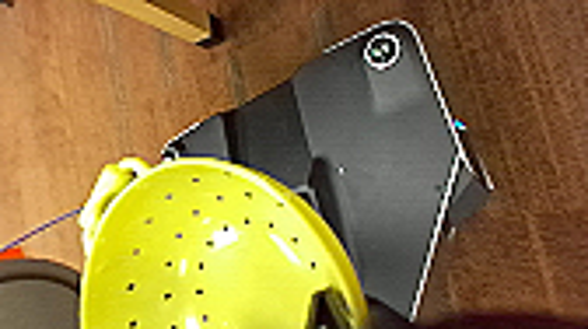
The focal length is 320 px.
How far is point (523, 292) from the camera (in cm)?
65.1
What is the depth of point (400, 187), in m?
0.470
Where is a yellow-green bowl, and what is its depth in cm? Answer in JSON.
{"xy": [211, 253], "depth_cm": 17.5}
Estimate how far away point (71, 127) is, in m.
1.518
